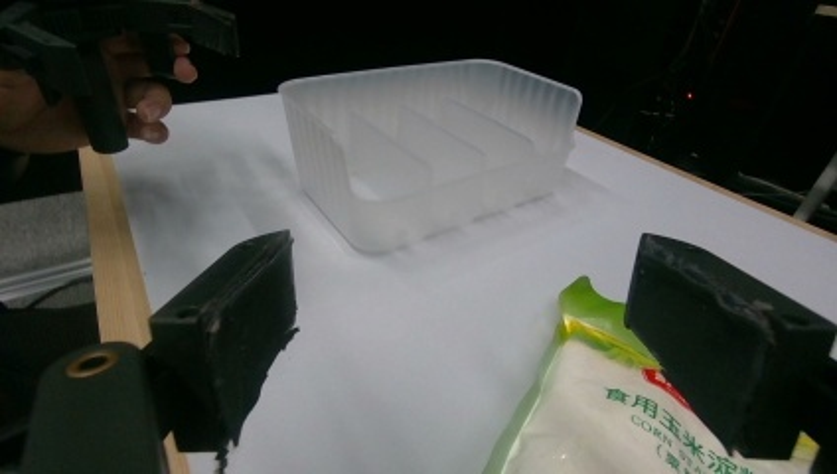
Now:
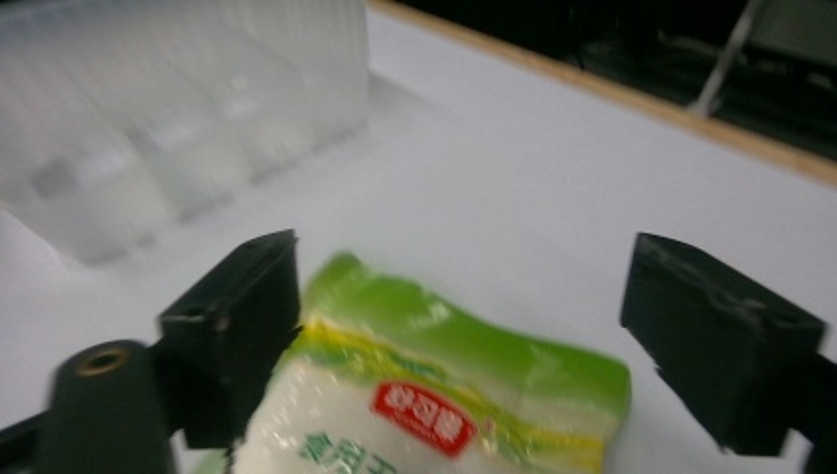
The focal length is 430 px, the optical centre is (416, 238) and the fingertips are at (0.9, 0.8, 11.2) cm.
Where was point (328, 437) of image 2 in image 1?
[623, 392]
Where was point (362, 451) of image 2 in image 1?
[655, 403]
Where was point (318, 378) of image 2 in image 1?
[596, 357]
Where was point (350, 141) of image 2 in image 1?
[543, 204]
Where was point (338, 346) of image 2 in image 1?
[599, 339]
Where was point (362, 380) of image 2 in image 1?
[626, 362]
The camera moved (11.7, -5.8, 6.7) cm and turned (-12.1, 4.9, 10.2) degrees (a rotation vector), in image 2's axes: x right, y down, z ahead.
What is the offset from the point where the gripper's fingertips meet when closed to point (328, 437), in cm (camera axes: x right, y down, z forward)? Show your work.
Match in image 1: (623, 392)
Lens distortion: small
Without the rotation = (623, 392) rotated by (12.1, -4.9, -10.2) degrees = (586, 260)
Shift in x = 586 - 328 = 258 px
Pixels from centre = 586 - 416 = 170 px
Depth = (focal length * move right - pixels from centre * move ahead) / shift = (430 * 11.7 - 170 * 6.7) / 258 = (5031 - 1139) / 258 = 3892 / 258 = 15.1 cm
Right of the camera = (x - centre x) * depth / focal length = (328 - 416) * 15.1 / 430 = -3.1 cm
Down from the camera = (y - centre y) * depth / focal length = (437 - 238) * 15.1 / 430 = 7.0 cm
From the fingertips = (right, down, depth) - fingertips = (-3.1, 7.0, 15.1) - (0.9, 0.8, 11.2) = (-4.0, 6.2, 3.9) cm
Between the fingers? no
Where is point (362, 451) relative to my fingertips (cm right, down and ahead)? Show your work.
Match in image 1: (655, 403)
Lens distortion: small
Without the rotation = (655, 403) rotated by (12.1, -4.9, -10.2) degrees = (615, 264)
Shift in x = 615 - 362 = 253 px
Pixels from centre = 615 - 416 = 199 px
Depth = (focal length * move right - pixels from centre * move ahead) / shift = (430 * 11.7 - 199 * 6.7) / 253 = (5031 - 1333.3) / 253 = 3697.7 / 253 = 14.6 cm
Right of the camera = (x - centre x) * depth / focal length = (362 - 416) * 14.6 / 430 = -1.8 cm
Down from the camera = (y - centre y) * depth / focal length = (451 - 238) * 14.6 / 430 = 7.2 cm
From the fingertips = (right, down, depth) - fingertips = (-1.8, 7.2, 14.6) - (0.9, 0.8, 11.2) = (-2.7, 6.4, 3.4) cm
Between the fingers? no
